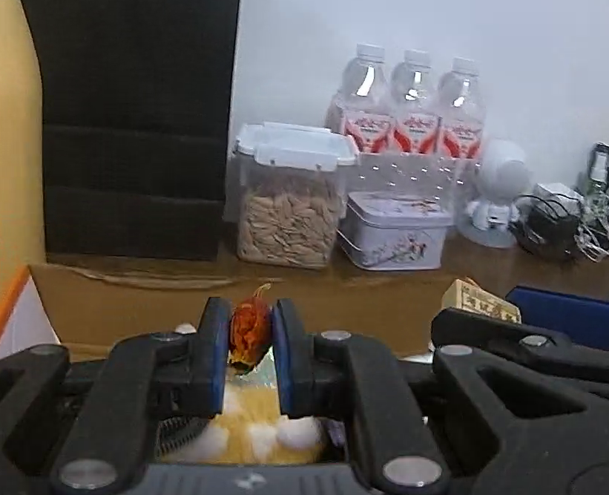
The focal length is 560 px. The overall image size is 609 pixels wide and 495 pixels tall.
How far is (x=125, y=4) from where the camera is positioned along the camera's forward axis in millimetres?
454

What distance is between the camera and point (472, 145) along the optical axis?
651 millimetres

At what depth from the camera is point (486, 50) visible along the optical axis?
0.662m

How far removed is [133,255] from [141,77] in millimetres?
180

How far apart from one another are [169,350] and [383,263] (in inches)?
19.79

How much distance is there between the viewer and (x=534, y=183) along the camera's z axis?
0.764 meters

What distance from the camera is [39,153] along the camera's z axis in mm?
417

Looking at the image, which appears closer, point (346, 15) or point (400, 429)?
point (400, 429)

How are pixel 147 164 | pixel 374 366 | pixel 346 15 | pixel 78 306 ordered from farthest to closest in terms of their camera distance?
pixel 346 15, pixel 147 164, pixel 78 306, pixel 374 366

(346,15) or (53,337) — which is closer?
(53,337)

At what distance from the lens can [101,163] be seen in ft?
1.660

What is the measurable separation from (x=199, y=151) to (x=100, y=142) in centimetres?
9.7

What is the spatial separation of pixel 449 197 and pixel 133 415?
0.649 m

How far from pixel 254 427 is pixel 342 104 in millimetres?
440

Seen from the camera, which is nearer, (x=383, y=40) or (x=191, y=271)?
(x=191, y=271)

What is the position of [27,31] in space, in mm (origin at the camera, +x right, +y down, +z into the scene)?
(-218, -166, 373)

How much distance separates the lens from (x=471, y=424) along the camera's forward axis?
0.079 metres

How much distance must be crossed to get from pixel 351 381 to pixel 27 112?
0.384 metres

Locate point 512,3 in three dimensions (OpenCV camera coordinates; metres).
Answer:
(0.281, -0.310, 0.643)

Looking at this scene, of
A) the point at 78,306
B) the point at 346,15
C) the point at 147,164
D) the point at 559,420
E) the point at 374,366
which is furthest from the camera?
the point at 346,15

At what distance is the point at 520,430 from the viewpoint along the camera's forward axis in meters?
0.070

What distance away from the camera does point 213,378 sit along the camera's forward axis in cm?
9.7

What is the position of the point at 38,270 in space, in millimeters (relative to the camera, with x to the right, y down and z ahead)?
(-180, 19, 347)
